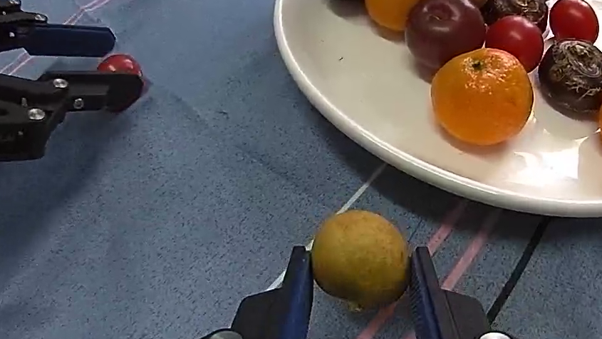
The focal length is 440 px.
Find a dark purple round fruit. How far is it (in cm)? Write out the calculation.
Location: (444, 22)
Opposite edges: (406, 44), (478, 9)
Size in pixels = sqrt((478 - 406)**2 + (44 - 9)**2) = 80 px
True size ~ 3.8 cm
Distance from the camera = focal length * true size / size in pixels = 440 * 3.8 / 80 = 20.9 cm
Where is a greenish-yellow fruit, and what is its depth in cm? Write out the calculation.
Location: (357, 250)
Opposite edges: (359, 210), (359, 307)
Size in pixels = 307 - 210 = 97 px
True size ~ 2.7 cm
Distance from the camera = focal length * true size / size in pixels = 440 * 2.7 / 97 = 12.2 cm
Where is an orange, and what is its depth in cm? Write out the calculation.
Location: (484, 93)
Opposite edges: (467, 52), (497, 142)
Size in pixels = sqrt((497 - 467)**2 + (142 - 52)**2) = 95 px
True size ~ 3.9 cm
Distance from the camera = focal length * true size / size in pixels = 440 * 3.9 / 95 = 18.1 cm
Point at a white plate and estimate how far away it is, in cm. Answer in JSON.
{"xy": [360, 77], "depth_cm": 21.5}
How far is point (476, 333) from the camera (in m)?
0.084
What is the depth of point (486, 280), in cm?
15.6
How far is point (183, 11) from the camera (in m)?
0.267
